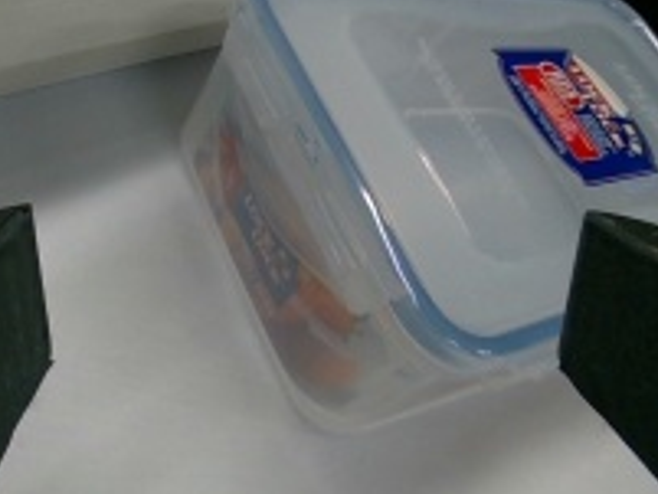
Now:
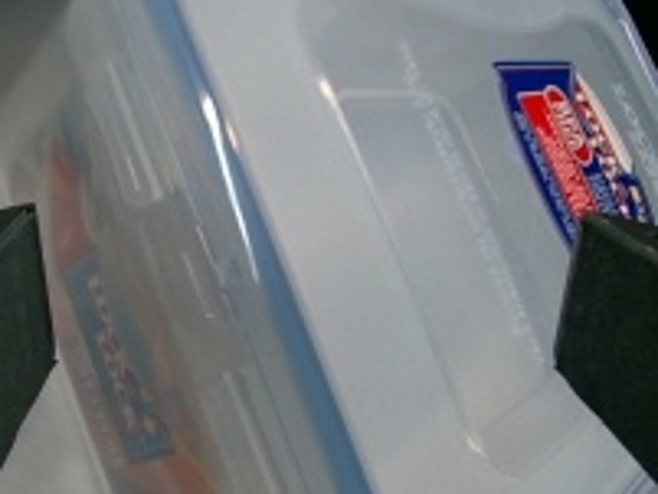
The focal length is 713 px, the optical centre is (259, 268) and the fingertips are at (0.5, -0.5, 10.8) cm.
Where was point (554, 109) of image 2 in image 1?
[548, 76]
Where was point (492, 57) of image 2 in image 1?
[492, 45]
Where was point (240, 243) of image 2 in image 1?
[320, 133]
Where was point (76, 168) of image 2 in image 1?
[233, 135]
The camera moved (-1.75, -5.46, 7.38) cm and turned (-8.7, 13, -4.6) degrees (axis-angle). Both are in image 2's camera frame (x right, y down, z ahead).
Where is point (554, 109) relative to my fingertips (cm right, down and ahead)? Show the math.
In image 1: (548, 76)
Lens distortion: small
Without the rotation = (548, 76) rotated by (8.7, -13, 4.6) degrees = (400, -11)
Disparity in x = 400 − 554 = -154 px
Pixels from centre = 400 − 259 = 141 px
Depth = (focal length × move right − pixels from centre × move ahead) ÷ disparity = (713 × (-1.75) − 141 × 7.38) ÷ (-154) = (-1247.75 − 1040.58) ÷ (-154) = -2288.33 ÷ (-154) = 14.9 cm
Right of the camera = (x − centre x) × depth ÷ focal length = (554 − 259) × 14.9 ÷ 713 = 6.2 cm
Down from the camera = (y − centre y) × depth ÷ focal length = (109 − 268) × 14.9 ÷ 713 = -3.3 cm
From the fingertips = (right, down, depth) − fingertips = (6.2, -3.3, 14.9) − (0.5, -0.5, 10.8) = (5.7, -2.8, 4.1) cm
Would the fingertips close on that exact spot? no
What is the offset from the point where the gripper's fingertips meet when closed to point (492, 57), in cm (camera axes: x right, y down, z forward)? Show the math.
In image 1: (492, 45)
Lens distortion: small
Without the rotation = (492, 45) rotated by (8.7, -13, 4.6) degrees = (352, -52)
Disparity in x = 352 − 492 = -140 px
Pixels from centre = 352 − 259 = 93 px
Depth = (focal length × move right − pixels from centre × move ahead) ÷ disparity = (713 × (-1.75) − 93 × 7.38) ÷ (-140) = (-1247.75 − 686.34) ÷ (-140) = -1934.09 ÷ (-140) = 13.8 cm
Right of the camera = (x − centre x) × depth ÷ focal length = (492 − 259) × 13.8 ÷ 713 = 4.5 cm
Down from the camera = (y − centre y) × depth ÷ focal length = (57 − 268) × 13.8 ÷ 713 = -4.1 cm
From the fingertips = (right, down, depth) − fingertips = (4.5, -4.1, 13.8) − (0.5, -0.5, 10.8) = (4.0, -3.6, 3.0) cm
Would the fingertips close on that exact spot? no
